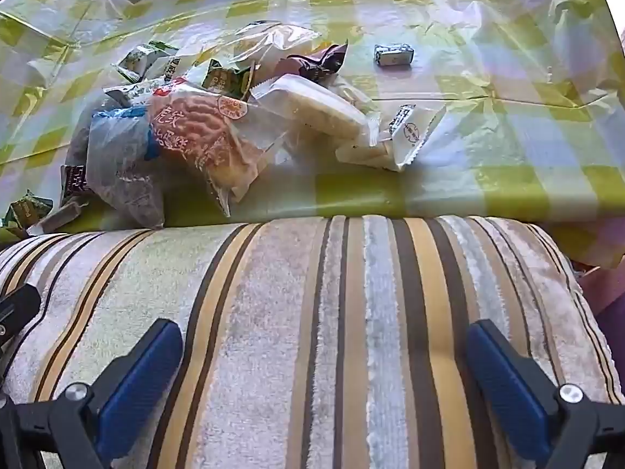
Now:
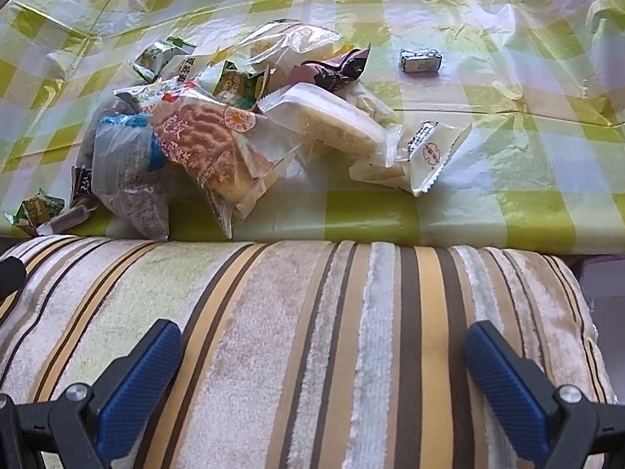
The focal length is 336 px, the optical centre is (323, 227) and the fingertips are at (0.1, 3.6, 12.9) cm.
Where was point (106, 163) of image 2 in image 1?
[102, 154]
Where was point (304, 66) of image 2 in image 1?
[289, 59]
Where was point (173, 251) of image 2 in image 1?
[172, 233]
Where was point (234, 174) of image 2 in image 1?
[229, 158]
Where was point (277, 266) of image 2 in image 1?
[278, 236]
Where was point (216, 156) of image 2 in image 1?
[211, 142]
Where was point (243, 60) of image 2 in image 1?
[227, 58]
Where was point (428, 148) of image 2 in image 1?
[408, 127]
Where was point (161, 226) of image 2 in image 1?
[157, 214]
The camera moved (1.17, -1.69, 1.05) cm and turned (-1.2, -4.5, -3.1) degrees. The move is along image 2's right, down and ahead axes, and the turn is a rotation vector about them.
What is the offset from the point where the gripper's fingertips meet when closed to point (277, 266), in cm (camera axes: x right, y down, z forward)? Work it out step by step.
Same point in image 1: (278, 236)
Lens distortion: small
With the camera's turn undone = (278, 236) rotated by (1.2, 4.5, 3.1) degrees = (304, 227)
Disparity in y = 227 - 266 = -39 px
Pixels from centre = 227 - 227 = 0 px
Depth = (focal length * move down - pixels from centre * move ahead) / disparity = (336 * (-1.69) - 0 * 1.05) / (-39) = (-567.84 - 0) / (-39) = -567.84 / (-39) = 14.6 cm
Right of the camera = (x - centre x) * depth / focal length = (277 - 323) * 14.6 / 336 = -2.0 cm
Down from the camera = (y - centre y) * depth / focal length = (266 - 227) * 14.6 / 336 = 1.7 cm
From the fingertips = (right, down, depth) - fingertips = (-2.0, 1.7, 14.6) - (0.1, 3.6, 12.9) = (-2.1, -1.9, 1.7) cm
Between the fingers? no
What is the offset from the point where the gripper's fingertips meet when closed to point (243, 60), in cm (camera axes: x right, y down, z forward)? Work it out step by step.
Same point in image 1: (227, 58)
Lens distortion: too large to triangulate
Depth by eye ≈ 25.2 cm
Right of the camera ≈ -6.7 cm
Down from the camera ≈ -14.0 cm
From the fingertips = (right, down, depth) - fingertips = (-6.7, -14.0, 25.2) - (0.1, 3.6, 12.9) = (-6.8, -17.6, 12.3) cm
Between the fingers? no
